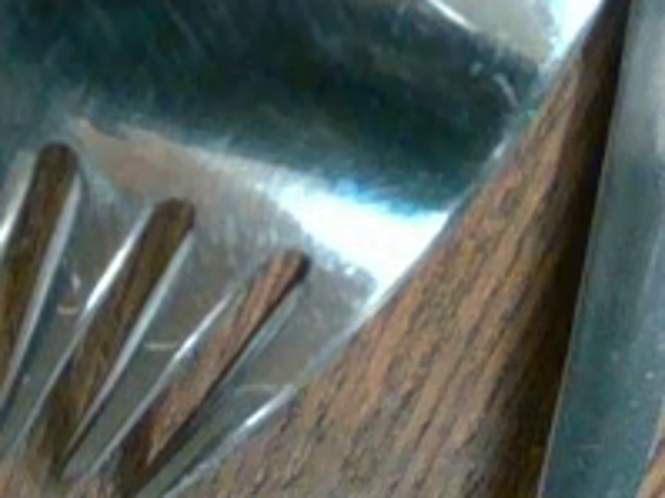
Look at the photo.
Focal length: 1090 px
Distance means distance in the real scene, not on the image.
Q1. Please give distance of the point at x=569, y=355 from the point at x=459, y=289.
A1. Best guess: 0.9 cm.

Q2. Camera-to-point at x=466, y=259 range?
A2. The depth is 7.6 cm.

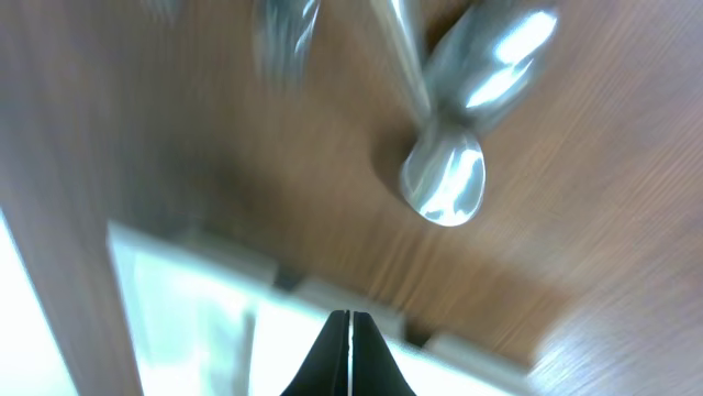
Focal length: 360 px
Q3. Please give distance of the point at x=609, y=64 from the point at x=151, y=55.
A3. Best guess: 24.5 cm.

Q4. Camera-to-point at x=681, y=317 range?
A4. The depth is 19.7 cm.

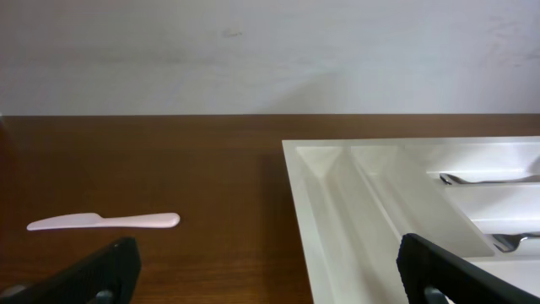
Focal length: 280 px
Q5. Please give distance of the point at x=166, y=58 from the point at x=499, y=218.
A5. Best guess: 60.2 cm.

Q6. Camera-to-point at x=385, y=263 range?
A6. The depth is 27.5 cm.

